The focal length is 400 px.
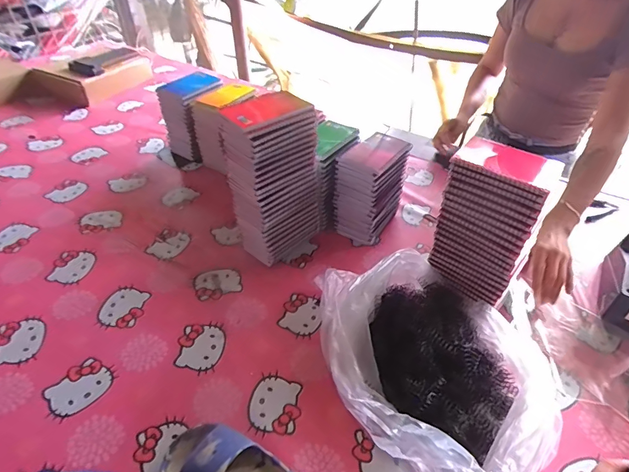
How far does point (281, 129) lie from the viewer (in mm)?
623

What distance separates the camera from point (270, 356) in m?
0.624

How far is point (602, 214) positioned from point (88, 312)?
1076mm

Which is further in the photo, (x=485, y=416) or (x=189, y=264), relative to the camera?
(x=189, y=264)

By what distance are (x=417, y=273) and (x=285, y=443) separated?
0.328 metres

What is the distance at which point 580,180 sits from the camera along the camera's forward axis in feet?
2.375

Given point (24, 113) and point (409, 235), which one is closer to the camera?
point (409, 235)

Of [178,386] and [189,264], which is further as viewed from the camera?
[189,264]

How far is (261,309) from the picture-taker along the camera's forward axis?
692mm

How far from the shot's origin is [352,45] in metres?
1.743

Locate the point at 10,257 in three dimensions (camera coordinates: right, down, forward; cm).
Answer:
(-56.6, 3.9, 80.9)

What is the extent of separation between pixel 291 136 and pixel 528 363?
19.05 inches

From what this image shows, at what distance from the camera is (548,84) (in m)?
0.968

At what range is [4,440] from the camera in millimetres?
550

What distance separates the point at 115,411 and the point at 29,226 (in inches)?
20.00

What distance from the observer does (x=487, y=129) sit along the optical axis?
1.165 meters

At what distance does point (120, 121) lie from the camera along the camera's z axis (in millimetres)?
1230

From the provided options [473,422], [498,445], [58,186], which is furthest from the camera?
[58,186]

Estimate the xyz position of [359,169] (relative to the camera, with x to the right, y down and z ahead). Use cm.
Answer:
(8.8, -12.7, 75.1)

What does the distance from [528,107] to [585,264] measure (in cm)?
47.6

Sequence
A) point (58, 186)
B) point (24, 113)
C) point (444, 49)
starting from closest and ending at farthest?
point (58, 186) < point (24, 113) < point (444, 49)

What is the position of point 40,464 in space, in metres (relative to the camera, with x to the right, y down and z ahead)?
(-0.332, 0.279, 0.523)

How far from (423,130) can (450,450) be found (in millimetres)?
1522
